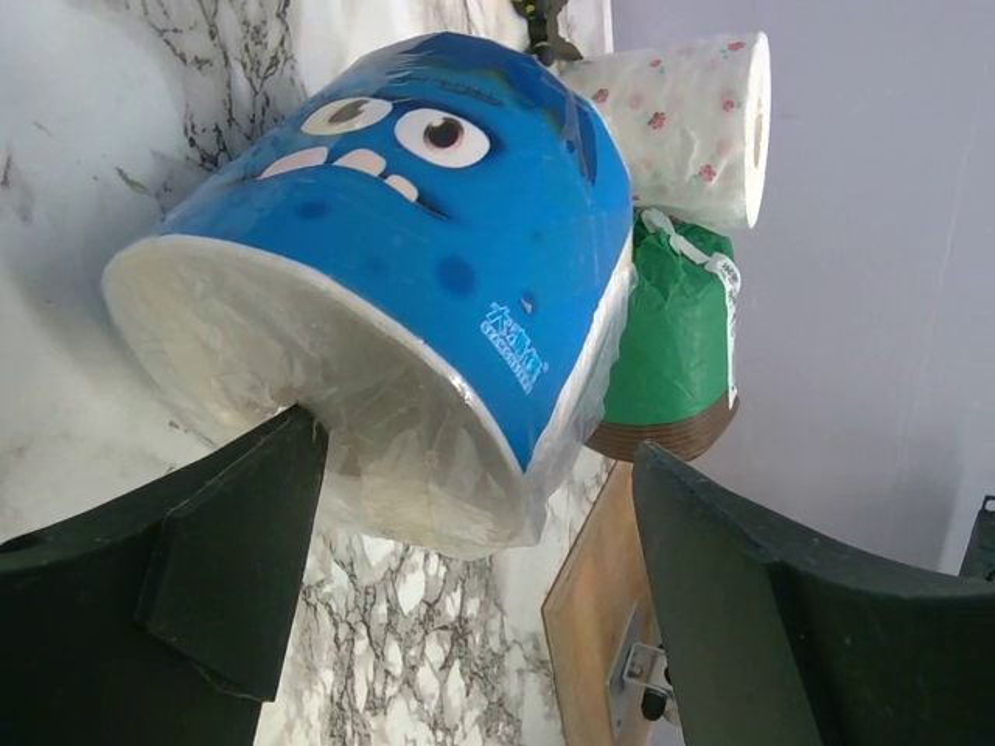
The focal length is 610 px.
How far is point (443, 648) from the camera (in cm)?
32.1
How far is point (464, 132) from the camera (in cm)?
13.2
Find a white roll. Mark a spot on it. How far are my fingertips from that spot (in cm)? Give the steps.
Where the fingertips would meet: at (475, 457), depth ≈ 14.9 cm
White roll: at (686, 108), depth ≈ 33.2 cm
Ahead = object depth − fingertip depth = 33.2 − 14.9 = 18.3 cm
Right of the fingertips ≈ 10.8 cm
Down from the fingertips ≈ -16.8 cm
Distance = √(ahead² + right² + down²) = √(18.3² + 10.8² + (-16.8)²) = 27.1 cm
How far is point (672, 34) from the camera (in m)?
0.450
